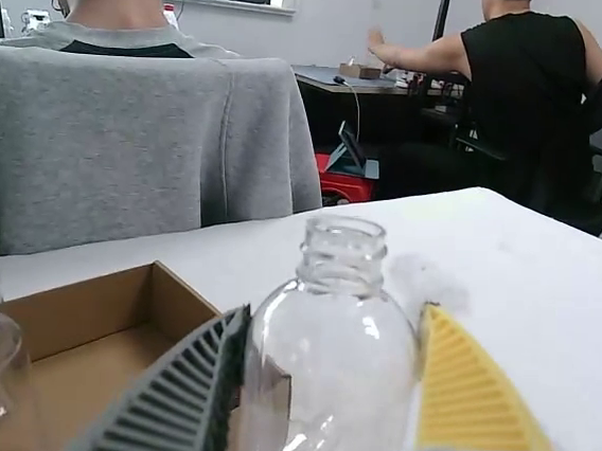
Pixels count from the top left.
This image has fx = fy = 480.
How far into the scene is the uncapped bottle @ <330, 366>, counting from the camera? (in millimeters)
104
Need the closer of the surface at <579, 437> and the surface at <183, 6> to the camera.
surface at <579, 437>
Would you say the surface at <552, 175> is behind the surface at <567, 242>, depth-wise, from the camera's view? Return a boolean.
True
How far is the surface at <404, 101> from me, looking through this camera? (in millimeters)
2240
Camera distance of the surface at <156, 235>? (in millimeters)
500
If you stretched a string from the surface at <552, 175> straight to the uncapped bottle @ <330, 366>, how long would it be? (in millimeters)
1693
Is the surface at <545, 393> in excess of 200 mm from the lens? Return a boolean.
True
